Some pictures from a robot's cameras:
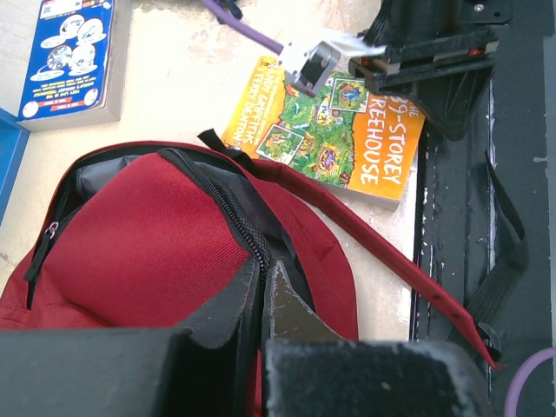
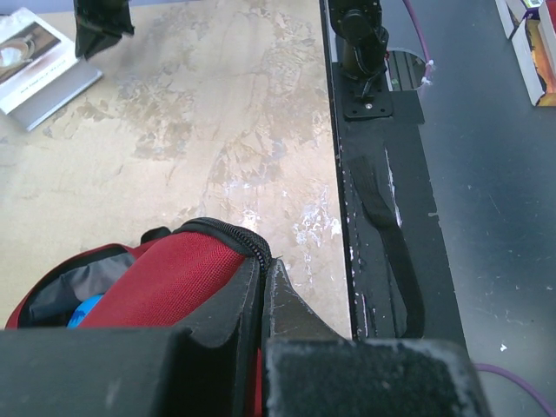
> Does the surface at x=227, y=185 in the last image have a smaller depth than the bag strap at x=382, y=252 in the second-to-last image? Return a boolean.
false
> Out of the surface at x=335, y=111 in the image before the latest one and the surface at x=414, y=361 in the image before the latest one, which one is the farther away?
surface at x=335, y=111 in the image before the latest one
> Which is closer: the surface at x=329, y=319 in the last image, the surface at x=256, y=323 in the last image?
surface at x=256, y=323 in the last image
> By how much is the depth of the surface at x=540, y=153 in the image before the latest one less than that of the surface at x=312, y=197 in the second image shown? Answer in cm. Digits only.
12.0
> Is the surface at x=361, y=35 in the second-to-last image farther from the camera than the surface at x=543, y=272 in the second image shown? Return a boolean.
false
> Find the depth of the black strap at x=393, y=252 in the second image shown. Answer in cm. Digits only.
39.9
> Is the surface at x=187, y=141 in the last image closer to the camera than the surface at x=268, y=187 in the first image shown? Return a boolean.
false
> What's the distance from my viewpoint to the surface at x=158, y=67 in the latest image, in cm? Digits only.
59.0
